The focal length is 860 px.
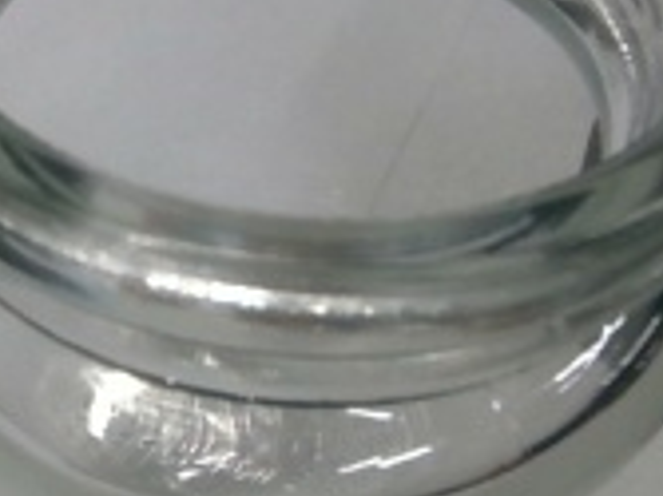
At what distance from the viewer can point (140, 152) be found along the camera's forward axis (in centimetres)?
23.0

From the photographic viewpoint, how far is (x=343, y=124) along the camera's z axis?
0.248 meters

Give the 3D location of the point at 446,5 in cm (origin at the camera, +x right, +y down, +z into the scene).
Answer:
(3.6, -7.8, 28.5)

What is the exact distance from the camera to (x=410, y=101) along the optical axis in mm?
257

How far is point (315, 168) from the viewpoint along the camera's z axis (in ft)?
0.772

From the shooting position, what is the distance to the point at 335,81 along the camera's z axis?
0.258 m

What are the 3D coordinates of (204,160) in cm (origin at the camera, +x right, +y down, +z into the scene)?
(-3.5, -2.4, 23.2)

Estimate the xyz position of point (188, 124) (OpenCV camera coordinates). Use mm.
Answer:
(-40, -34, 238)

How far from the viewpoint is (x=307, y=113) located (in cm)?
24.8

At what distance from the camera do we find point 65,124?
0.763 feet

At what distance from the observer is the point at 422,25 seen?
0.278 meters

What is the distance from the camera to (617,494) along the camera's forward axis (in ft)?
0.643

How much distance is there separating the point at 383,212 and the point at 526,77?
0.239 ft
